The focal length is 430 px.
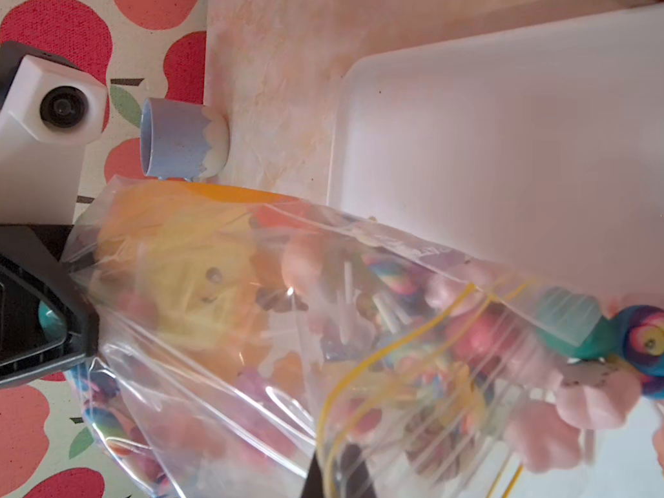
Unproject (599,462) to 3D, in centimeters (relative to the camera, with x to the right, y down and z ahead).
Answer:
(10.6, 7.8, 17.6)

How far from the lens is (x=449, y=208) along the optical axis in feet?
0.780

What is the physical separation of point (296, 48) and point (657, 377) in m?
0.355

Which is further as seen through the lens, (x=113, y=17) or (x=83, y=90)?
(x=113, y=17)

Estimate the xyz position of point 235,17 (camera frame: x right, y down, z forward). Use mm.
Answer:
(-118, -266, 518)

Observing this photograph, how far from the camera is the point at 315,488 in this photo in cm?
8.2

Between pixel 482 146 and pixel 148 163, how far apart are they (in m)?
0.454

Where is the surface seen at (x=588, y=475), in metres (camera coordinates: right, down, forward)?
(0.103, 0.084, 0.179)

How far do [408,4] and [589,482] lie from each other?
25.1cm

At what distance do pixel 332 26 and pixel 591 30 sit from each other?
21.6 centimetres

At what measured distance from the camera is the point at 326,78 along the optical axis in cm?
34.8

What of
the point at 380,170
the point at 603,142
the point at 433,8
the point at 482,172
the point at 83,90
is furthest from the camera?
the point at 380,170

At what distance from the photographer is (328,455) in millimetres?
89

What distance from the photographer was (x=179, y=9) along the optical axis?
64.2cm

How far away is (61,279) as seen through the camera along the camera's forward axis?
0.160 meters

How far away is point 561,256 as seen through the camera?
0.606ft

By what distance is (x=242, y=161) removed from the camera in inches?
19.96

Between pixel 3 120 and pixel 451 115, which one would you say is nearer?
pixel 3 120

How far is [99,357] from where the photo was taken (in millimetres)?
157

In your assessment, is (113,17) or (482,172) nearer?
(482,172)

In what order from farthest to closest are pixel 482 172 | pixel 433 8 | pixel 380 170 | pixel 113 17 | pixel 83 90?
1. pixel 113 17
2. pixel 380 170
3. pixel 433 8
4. pixel 482 172
5. pixel 83 90

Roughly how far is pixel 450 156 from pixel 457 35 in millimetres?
62

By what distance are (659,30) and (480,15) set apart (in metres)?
0.090
